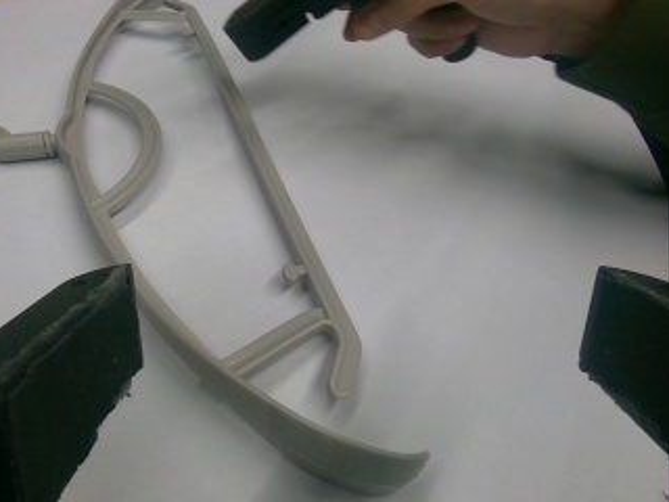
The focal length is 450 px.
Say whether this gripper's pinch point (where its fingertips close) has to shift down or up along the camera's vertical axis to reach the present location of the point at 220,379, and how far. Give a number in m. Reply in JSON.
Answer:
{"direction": "down", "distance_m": 0.040}

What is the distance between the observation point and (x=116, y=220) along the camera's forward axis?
212 millimetres

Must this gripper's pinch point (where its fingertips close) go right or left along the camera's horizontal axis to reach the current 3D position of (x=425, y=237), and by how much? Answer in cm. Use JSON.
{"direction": "right", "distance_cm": 4.2}

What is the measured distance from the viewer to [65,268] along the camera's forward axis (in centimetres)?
18.8

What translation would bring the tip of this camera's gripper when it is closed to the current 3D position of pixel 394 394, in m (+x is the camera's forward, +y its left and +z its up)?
(0.066, -0.017, -0.050)

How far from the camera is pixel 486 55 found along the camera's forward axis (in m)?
0.443

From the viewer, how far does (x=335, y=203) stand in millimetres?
250

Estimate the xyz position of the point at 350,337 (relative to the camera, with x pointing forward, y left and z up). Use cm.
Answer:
(19.1, -0.6, -3.7)

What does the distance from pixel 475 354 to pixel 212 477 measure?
0.119 m

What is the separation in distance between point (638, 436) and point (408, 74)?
11.95 inches

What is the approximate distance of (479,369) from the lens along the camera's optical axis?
0.642 ft

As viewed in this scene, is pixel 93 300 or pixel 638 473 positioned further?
pixel 638 473

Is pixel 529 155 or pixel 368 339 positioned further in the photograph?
pixel 529 155

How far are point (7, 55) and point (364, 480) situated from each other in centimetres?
34.0

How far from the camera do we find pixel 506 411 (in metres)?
0.184

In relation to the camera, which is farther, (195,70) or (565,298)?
(195,70)

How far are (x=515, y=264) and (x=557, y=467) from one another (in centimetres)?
10.5

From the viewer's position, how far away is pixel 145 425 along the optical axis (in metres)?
0.152

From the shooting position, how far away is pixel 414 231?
9.75 inches

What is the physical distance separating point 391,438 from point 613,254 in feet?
0.614

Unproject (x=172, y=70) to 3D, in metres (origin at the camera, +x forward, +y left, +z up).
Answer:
(0.317, 0.116, 0.129)

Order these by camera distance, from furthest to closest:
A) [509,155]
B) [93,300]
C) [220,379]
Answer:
1. [509,155]
2. [220,379]
3. [93,300]

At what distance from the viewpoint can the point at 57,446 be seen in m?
0.062

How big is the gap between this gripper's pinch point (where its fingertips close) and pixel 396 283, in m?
0.110

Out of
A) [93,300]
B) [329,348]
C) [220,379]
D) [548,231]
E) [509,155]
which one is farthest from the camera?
[509,155]

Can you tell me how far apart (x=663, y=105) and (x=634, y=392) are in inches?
10.01

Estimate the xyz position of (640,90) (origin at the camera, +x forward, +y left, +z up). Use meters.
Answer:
(0.262, -0.174, 0.091)
